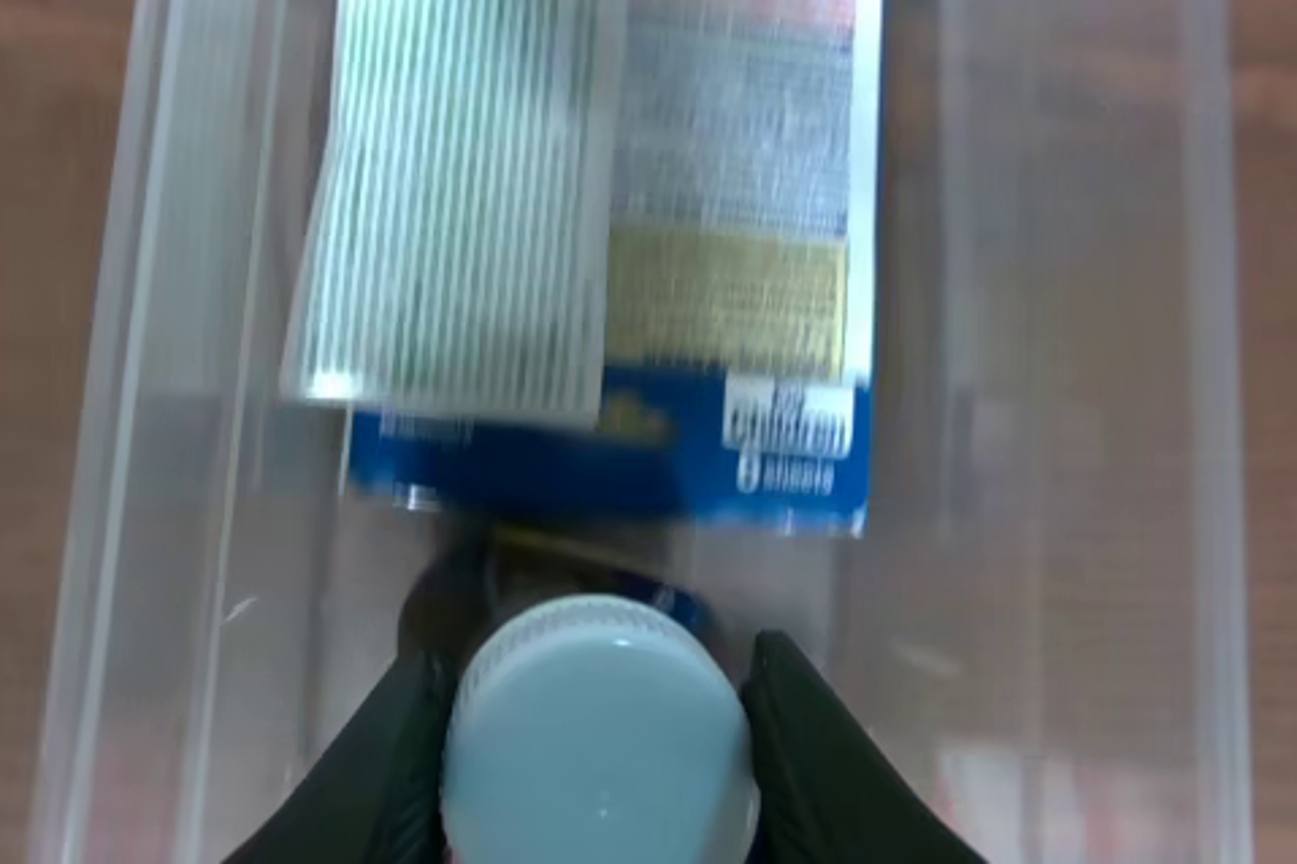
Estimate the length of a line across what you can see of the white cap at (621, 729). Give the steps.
Physical span: about 2.6 cm
Opposite edges: (450, 729), (745, 729)
Span in the image = 745 - 450 = 295 px
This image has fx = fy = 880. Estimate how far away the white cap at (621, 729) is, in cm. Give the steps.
Distance from the camera = focal length * physical span / span in the image = 880 * 2.6 / 295 = 7.8 cm
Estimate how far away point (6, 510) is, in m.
0.181
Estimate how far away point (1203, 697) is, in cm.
20.6
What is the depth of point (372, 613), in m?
0.187
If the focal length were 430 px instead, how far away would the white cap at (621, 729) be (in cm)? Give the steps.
Distance from the camera = focal length * physical span / span in the image = 430 * 2.6 / 295 = 3.8 cm
